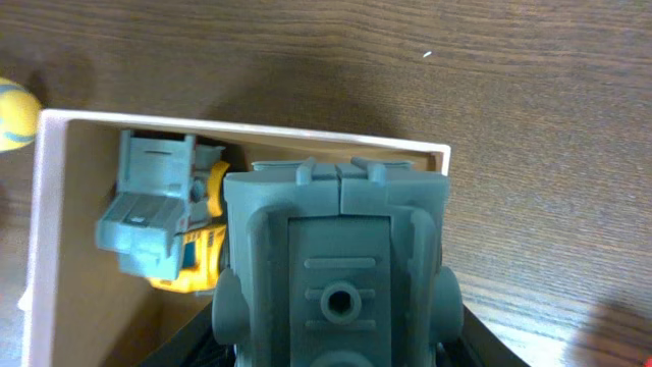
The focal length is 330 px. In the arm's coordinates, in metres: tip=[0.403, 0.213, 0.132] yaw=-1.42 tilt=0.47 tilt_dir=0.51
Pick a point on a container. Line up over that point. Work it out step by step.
Container: at (100, 319)
Where the gripper would land: (322, 303)
Offset right in the picture ≈ -0.146 m
Offset up in the picture ≈ -0.046 m
Picture right, in the arm's axes = (cos(yaw), sin(yaw)) = (cos(-1.42), sin(-1.42)) = (0.150, -0.989)
Picture up, in the arm's axes = (-sin(yaw), cos(yaw)) = (0.989, 0.150)
Move = offset right · picture right + offset up · picture up = -0.146 · (0.150, -0.989) + (-0.046) · (0.989, 0.150) = (-0.067, 0.137) m
Target = tip + move = (0.403, 0.213) + (-0.067, 0.137) = (0.336, 0.350) m
Distance to move = √((-0.067)² + 0.137²) = 0.153 m
Already lined up (within 0.02 m)? 0.153 ≥ 0.02, so no
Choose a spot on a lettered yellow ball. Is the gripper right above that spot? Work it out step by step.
Lettered yellow ball: at (18, 103)
Where the gripper would land: (322, 303)
Offset right in the picture ≈ -0.253 m
Offset up in the picture ≈ 0.095 m
Picture right, in the arm's axes = (cos(yaw), sin(yaw)) = (cos(-1.42), sin(-1.42)) = (0.150, -0.989)
Picture up, in the arm's axes = (-sin(yaw), cos(yaw)) = (0.989, 0.150)
Move = offset right · picture right + offset up · picture up = -0.253 · (0.150, -0.989) + 0.095 · (0.989, 0.150) = (0.056, 0.264) m
Target = tip + move = (0.403, 0.213) + (0.056, 0.264) = (0.459, 0.477) m
Distance to move = √(0.056² + 0.264²) = 0.270 m
Lined up (within 0.02 m)? 0.270 ≥ 0.02, so no
